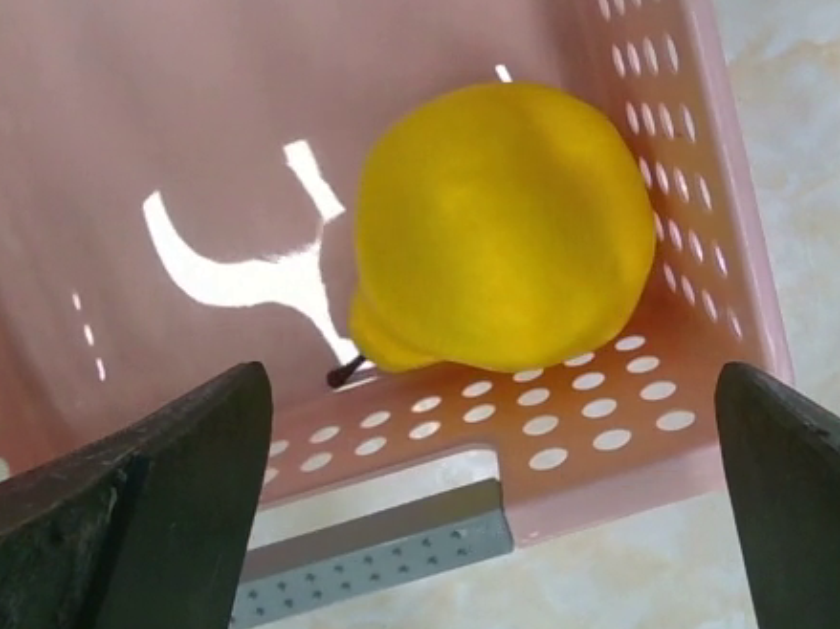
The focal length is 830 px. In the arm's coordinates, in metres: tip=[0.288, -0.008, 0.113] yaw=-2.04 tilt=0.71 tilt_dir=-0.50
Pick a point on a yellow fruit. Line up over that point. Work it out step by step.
Yellow fruit: pixel (506, 232)
Spot straight below the gripper: (491, 328)
Offset right in the image: about 0.003 m
Offset up in the image: about 0.022 m
Image right, in the arm's axes = (cos(yaw), sin(yaw)) = (cos(-2.04), sin(-2.04)) = (-0.452, -0.892)
Image up, in the arm's axes = (-sin(yaw), cos(yaw)) = (0.892, -0.452)
Move = offset right * image right + offset up * image up = 0.003 * (-0.452, -0.892) + 0.022 * (0.892, -0.452) = (0.018, -0.013) m
Goal = tip + move = (0.288, -0.008) + (0.018, -0.013) = (0.306, -0.021) m
Length of the move = sqrt(0.018^2 + (-0.013)^2) = 0.022 m
Lined up before the move (within 0.02 m)? 0.022 >= 0.02, so no
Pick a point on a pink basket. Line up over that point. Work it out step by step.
Pink basket: pixel (88, 12)
Spot straight below the gripper: (491, 328)
Offset right in the image: about -0.110 m
Offset up in the image: about 0.075 m
Image right, in the arm's axes = (cos(yaw), sin(yaw)) = (cos(-2.04), sin(-2.04)) = (-0.452, -0.892)
Image up, in the arm's axes = (-sin(yaw), cos(yaw)) = (0.892, -0.452)
Move = offset right * image right + offset up * image up = -0.110 * (-0.452, -0.892) + 0.075 * (0.892, -0.452) = (0.117, 0.064) m
Goal = tip + move = (0.288, -0.008) + (0.117, 0.064) = (0.405, 0.056) m
Length of the move = sqrt(0.117^2 + 0.064^2) = 0.133 m
Lined up before the move (within 0.02 m)? 0.133 >= 0.02, so no
